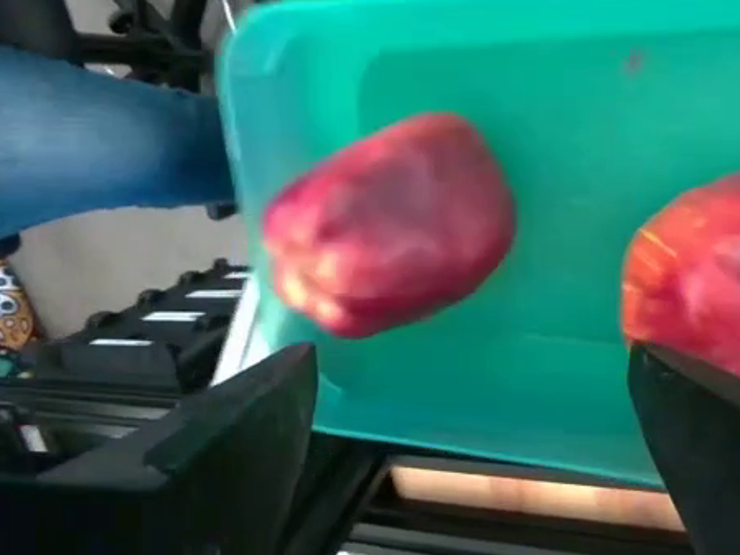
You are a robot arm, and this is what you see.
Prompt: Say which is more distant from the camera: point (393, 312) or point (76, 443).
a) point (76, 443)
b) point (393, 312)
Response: a

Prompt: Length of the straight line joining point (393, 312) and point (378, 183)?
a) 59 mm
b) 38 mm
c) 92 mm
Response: b

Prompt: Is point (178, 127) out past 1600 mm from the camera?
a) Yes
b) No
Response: b

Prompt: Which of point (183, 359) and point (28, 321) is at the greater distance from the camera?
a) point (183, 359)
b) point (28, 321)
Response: b

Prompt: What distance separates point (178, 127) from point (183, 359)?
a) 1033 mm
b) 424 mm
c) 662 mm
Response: b

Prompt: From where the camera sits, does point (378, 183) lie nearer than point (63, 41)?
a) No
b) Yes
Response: b

